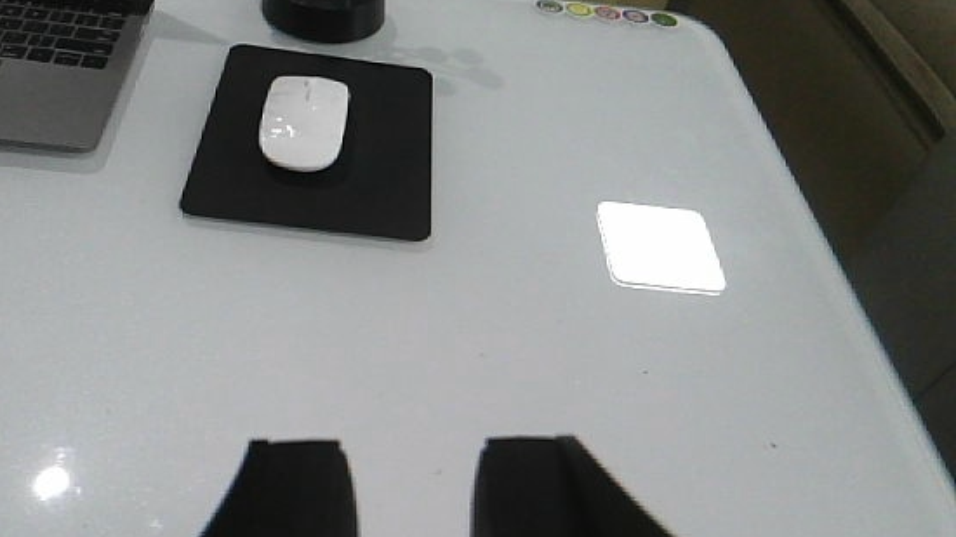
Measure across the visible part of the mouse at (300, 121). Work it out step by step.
Physical span ≈ 5.7 cm
Edges: (263, 114), (343, 130)
Span in pixels = √((343 − 263)² + (130 − 114)²) = 82 px
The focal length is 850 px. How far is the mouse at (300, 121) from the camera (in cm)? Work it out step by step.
Depth = focal length × physical span ÷ span in pixels = 850 × 5.7 ÷ 82 = 59.1 cm
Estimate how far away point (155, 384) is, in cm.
45.3
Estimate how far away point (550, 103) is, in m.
0.69
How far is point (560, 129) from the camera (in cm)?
66.9
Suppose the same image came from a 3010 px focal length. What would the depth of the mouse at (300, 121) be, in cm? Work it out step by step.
Depth = focal length × physical span ÷ span in pixels = 3010 × 5.7 ÷ 82 = 209.2 cm
